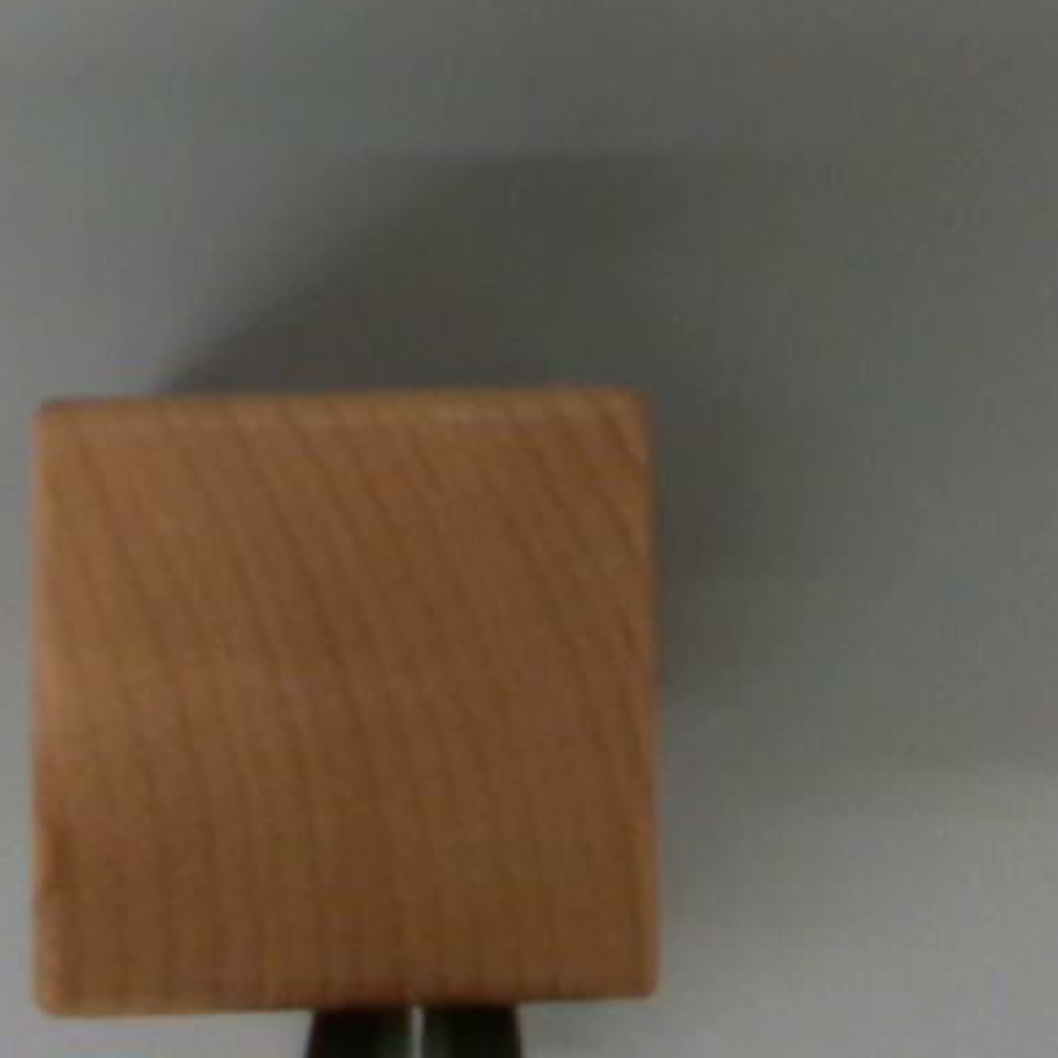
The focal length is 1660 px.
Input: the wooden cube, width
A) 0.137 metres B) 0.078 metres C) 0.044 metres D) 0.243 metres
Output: C)
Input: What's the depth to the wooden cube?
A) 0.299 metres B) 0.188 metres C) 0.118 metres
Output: C)
